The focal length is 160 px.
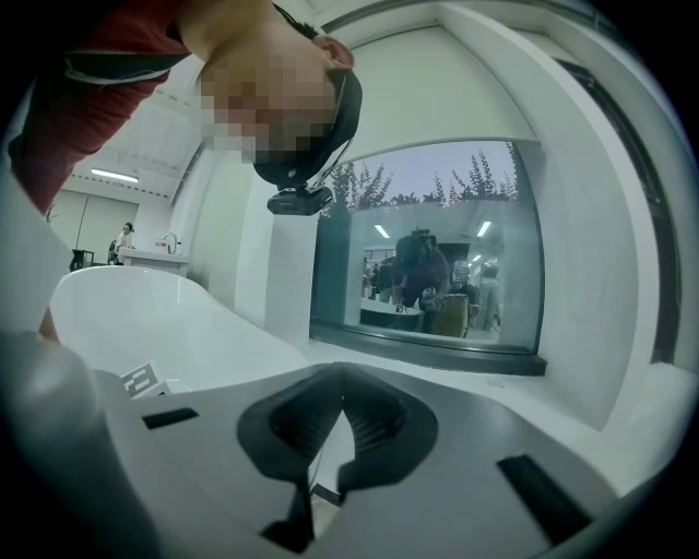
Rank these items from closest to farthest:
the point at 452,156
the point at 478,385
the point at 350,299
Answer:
the point at 478,385 → the point at 452,156 → the point at 350,299

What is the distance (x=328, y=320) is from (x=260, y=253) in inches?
20.11

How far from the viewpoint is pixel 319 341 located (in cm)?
65.5

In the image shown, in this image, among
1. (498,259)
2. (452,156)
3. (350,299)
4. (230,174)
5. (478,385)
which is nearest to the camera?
(478,385)

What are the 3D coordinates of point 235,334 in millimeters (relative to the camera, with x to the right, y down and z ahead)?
(-329, 155, 416)

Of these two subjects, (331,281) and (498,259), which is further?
(331,281)

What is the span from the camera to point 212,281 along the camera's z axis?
1.016 meters

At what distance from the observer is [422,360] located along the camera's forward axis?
469 mm

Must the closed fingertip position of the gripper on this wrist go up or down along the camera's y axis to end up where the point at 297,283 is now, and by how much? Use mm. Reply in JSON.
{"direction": "up", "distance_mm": 48}

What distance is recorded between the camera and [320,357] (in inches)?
20.06

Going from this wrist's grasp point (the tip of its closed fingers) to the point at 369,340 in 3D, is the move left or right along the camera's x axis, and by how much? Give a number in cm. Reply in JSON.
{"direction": "right", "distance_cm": 8.7}

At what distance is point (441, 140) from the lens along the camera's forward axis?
36.2 centimetres

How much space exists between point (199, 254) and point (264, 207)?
1.374 meters

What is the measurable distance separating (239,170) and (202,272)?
2.927 feet

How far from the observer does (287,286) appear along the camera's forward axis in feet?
1.692

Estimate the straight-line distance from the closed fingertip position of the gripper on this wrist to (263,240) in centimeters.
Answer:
46.9

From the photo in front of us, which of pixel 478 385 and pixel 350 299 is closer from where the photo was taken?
pixel 478 385

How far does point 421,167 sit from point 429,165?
2.9 centimetres

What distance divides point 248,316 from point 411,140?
76.2 cm

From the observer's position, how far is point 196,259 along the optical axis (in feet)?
4.242

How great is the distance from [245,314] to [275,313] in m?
0.121

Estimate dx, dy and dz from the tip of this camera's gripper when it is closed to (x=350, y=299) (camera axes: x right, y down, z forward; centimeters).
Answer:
(1.7, 3.5, 69.7)

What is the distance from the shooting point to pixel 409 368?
1.484ft

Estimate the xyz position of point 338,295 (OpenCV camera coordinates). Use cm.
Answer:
(-5.1, 6.9, 83.8)

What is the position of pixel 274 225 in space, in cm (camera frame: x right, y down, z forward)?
(-21.8, -16.8, 45.3)

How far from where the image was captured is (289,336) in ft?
1.729

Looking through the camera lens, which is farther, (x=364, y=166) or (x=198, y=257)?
(x=198, y=257)
